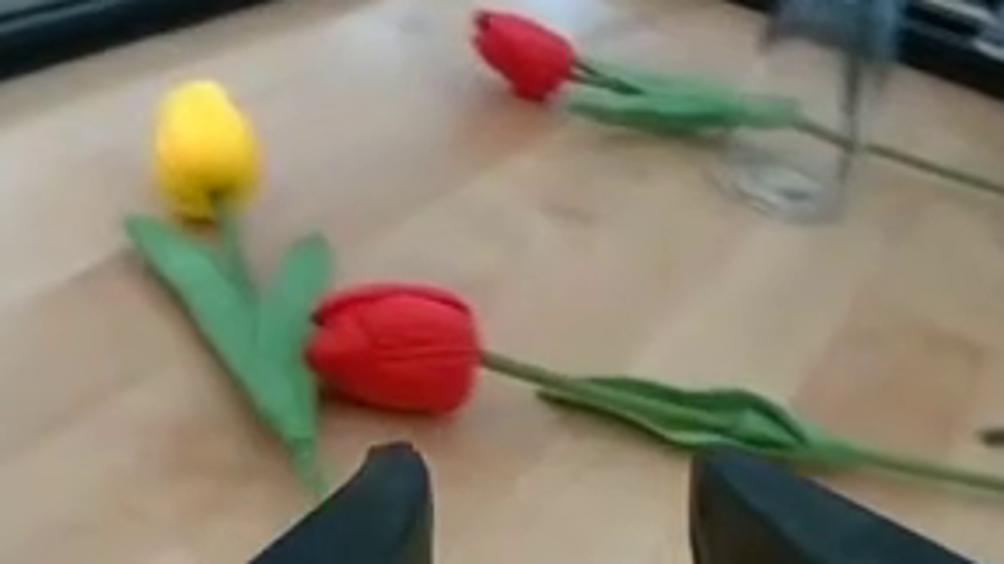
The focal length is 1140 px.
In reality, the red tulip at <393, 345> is 4 cm wide.
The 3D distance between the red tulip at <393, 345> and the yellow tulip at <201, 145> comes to 11 cm.
